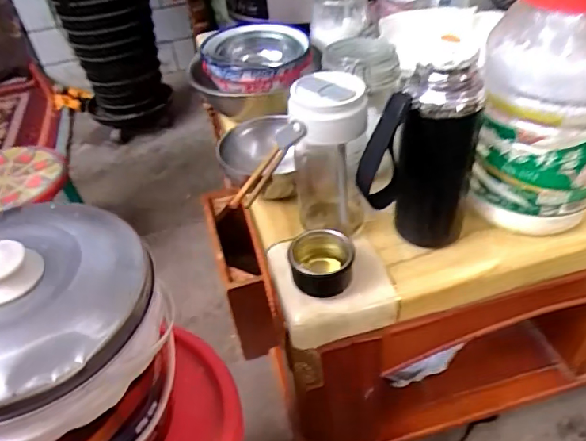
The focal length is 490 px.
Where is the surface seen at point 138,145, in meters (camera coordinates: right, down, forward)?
(-0.586, -0.283, 1.836)

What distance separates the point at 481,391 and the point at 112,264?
71.1 cm

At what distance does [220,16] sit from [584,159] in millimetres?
1371

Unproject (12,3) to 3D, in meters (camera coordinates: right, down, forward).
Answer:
(-1.259, -0.971, 2.176)

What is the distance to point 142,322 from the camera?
0.392m

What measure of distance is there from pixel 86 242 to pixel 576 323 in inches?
32.90

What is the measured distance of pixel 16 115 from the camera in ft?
7.316

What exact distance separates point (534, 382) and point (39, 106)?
224.5cm

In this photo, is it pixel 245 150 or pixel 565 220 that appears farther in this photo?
pixel 245 150

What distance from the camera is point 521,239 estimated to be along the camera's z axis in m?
0.577

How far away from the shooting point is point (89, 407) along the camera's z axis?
0.371 metres

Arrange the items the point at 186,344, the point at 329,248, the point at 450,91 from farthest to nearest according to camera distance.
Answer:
the point at 186,344 → the point at 329,248 → the point at 450,91

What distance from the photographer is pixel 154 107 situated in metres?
1.923

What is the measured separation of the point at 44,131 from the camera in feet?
7.151

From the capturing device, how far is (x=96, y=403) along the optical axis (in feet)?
1.225

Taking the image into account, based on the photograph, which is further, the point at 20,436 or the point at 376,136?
the point at 376,136

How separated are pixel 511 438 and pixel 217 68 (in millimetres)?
847

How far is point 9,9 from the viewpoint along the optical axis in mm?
2218

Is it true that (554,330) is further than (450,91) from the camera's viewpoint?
Yes

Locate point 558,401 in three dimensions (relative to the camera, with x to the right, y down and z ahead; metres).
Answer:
(0.516, 0.352, 0.943)

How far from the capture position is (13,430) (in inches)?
13.67

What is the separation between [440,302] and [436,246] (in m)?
0.067

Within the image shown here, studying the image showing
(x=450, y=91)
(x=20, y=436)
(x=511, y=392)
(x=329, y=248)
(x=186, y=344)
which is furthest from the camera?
(x=511, y=392)
